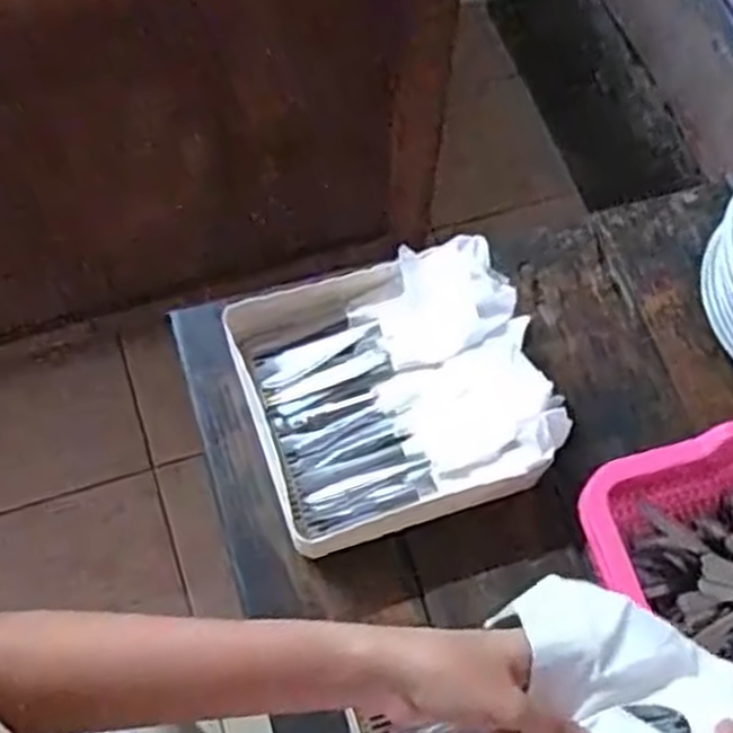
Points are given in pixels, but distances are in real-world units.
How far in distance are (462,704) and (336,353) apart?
0.392m

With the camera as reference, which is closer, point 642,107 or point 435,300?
point 435,300

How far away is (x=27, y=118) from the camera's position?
104.8 cm

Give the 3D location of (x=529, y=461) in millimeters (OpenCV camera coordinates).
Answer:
(124, 73, 680)

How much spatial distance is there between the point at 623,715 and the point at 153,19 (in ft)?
2.842

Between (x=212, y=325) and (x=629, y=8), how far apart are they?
1451mm

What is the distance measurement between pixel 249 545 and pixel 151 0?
1.970 feet

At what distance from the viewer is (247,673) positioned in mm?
419

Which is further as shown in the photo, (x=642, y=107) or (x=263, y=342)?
(x=642, y=107)

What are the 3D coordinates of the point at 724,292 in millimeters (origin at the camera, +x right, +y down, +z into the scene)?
(310, -63, 786)

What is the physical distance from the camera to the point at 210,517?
139.2 cm

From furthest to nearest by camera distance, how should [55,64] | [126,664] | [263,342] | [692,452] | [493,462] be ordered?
1. [55,64]
2. [263,342]
3. [493,462]
4. [692,452]
5. [126,664]

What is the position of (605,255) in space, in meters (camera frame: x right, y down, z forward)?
(0.221, -0.101, 0.844)

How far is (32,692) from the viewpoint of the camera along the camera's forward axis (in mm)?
406

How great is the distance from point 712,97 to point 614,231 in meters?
1.114

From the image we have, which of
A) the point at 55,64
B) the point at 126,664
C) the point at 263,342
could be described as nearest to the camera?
the point at 126,664

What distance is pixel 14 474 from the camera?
1.416 m

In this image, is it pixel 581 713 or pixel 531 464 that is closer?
pixel 581 713

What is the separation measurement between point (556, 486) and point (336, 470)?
0.221 m

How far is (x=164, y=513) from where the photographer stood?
140.6 centimetres

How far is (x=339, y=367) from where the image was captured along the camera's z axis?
0.752 meters

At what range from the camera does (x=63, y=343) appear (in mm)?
1421

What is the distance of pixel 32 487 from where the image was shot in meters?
1.413
